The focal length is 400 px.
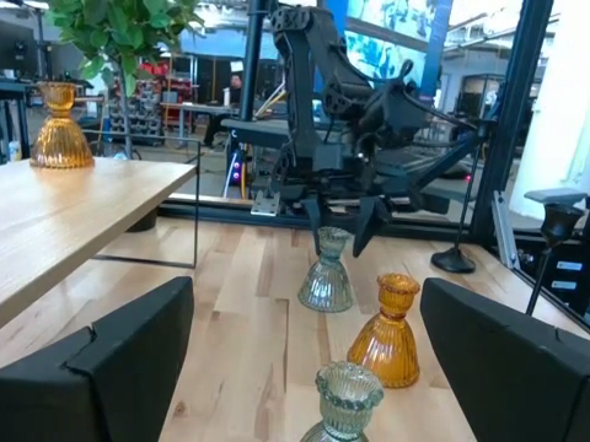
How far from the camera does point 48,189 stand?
0.37m

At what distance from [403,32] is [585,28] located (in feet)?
7.71

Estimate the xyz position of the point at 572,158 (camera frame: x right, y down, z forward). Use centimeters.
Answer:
(190.2, -42.7, 282.2)

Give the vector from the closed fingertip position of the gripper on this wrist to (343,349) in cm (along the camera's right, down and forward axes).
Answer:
(4.5, 11.2, 30.1)

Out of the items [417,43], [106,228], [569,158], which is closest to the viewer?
[106,228]

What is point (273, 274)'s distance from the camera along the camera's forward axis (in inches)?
21.25

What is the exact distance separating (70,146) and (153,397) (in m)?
0.47

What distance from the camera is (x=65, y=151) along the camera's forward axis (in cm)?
45.5

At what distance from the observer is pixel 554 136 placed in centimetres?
286.9

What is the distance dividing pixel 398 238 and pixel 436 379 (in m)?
0.38

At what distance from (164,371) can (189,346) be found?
317 millimetres

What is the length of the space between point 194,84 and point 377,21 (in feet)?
8.89

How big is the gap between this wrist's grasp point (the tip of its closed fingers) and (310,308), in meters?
0.37

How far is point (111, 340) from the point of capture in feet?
0.22

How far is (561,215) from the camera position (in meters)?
0.56

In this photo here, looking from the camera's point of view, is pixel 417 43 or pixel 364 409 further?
pixel 417 43

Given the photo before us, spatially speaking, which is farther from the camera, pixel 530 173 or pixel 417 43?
pixel 530 173

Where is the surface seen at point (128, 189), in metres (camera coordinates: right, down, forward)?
(-0.169, -0.032, 0.393)

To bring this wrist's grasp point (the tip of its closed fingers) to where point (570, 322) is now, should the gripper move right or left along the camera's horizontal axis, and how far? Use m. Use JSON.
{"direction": "right", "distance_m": 0.334}

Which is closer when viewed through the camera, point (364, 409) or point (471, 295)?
point (471, 295)

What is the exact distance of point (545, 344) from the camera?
0.07m

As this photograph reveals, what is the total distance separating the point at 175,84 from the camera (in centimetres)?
333.2

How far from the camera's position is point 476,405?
8.4 cm

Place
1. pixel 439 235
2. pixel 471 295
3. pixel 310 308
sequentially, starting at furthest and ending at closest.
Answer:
pixel 439 235 > pixel 310 308 > pixel 471 295

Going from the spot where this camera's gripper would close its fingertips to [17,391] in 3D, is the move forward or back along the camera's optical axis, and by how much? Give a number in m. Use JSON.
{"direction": "back", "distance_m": 0.068}

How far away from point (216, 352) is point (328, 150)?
270 mm

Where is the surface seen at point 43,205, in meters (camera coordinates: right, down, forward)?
(-0.218, -0.013, 0.331)
